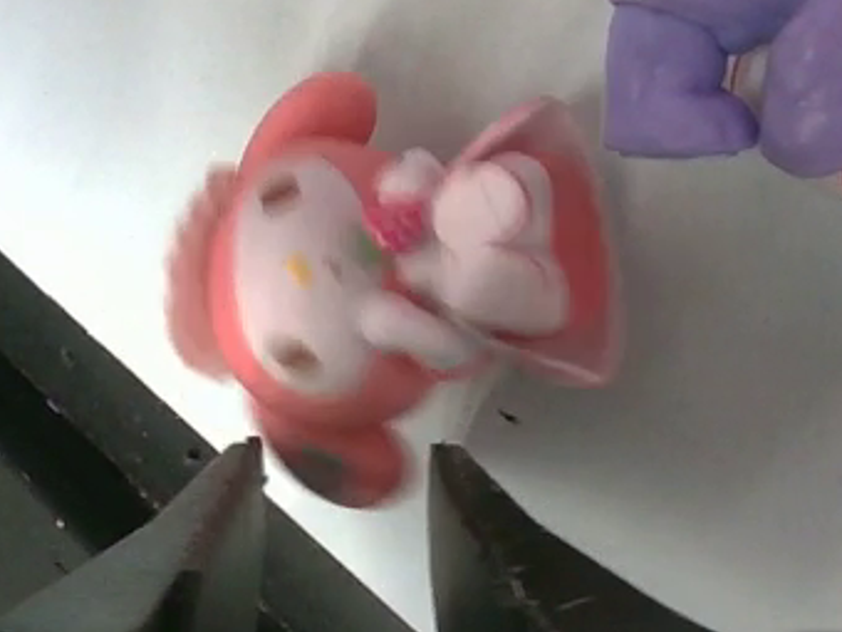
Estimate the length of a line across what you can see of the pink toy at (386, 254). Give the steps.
Real span ≈ 4.5 cm
Edge pixels: (296, 88), (453, 378)
Span in pixels = √((453 - 296)² + (378 - 88)²) = 330 px
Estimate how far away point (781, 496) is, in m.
0.128
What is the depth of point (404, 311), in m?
0.115
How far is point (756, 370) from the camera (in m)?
0.127
